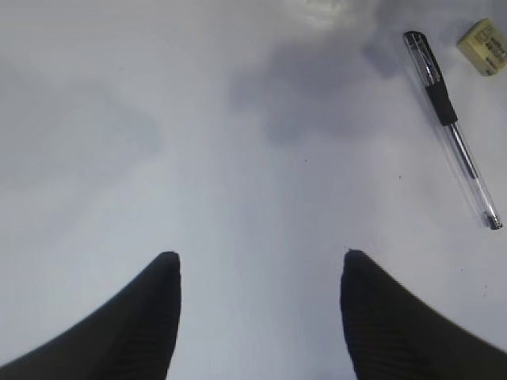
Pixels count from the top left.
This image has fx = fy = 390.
Need the left-right offset of the pen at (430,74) wrt the fingertips. Reply in plain English. -> Lining my fingers up with the pen takes a sideways move of 11.5 centimetres right.
Tell me the distance between the camera and the pen. Reply in plain English. -> In camera coordinates, the pen has a depth of 26.3 centimetres.
How far do you have to raise or lower the gripper, in its own frame, to point straight at the pen? Reply in plain English. -> The up/down offset of the pen from the tool axis, in the gripper frame, is 4.2 centimetres up.
